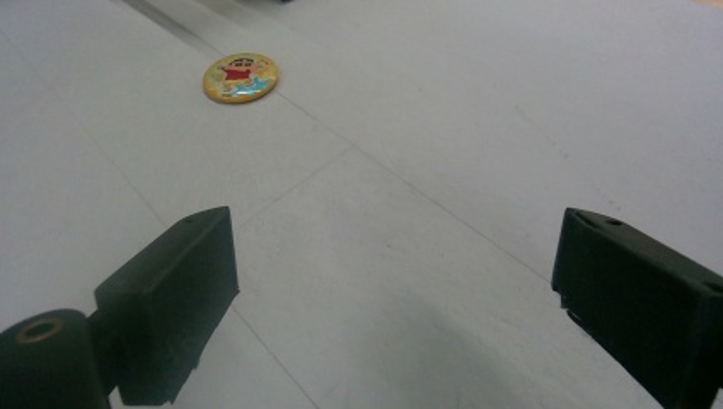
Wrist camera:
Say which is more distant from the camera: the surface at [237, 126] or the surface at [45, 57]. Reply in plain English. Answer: The farther one is the surface at [45, 57].
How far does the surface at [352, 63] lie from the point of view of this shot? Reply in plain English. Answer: Estimated at 0.235 m.
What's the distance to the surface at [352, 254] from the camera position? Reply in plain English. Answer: Approximately 0.154 m.
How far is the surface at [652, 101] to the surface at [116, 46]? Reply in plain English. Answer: My estimate is 0.340 m.
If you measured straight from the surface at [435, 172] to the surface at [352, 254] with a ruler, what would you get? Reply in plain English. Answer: It's about 0.060 m.
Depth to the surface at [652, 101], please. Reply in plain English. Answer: It's roughly 0.217 m from the lens.
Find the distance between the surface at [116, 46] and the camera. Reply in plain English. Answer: The depth is 0.247 m.
